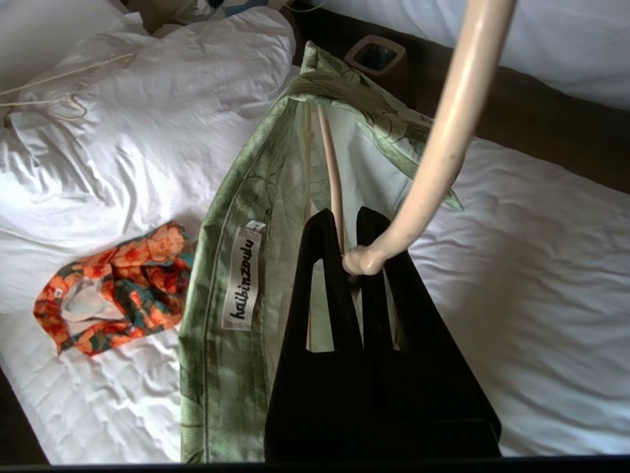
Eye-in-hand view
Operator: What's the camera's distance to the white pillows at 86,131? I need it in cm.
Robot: 93.7 cm.
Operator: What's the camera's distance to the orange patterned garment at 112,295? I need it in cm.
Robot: 94.1 cm.
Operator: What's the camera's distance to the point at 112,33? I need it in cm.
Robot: 131.9 cm.
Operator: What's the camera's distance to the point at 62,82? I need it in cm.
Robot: 102.7 cm.
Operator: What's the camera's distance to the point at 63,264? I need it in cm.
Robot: 104.0 cm.
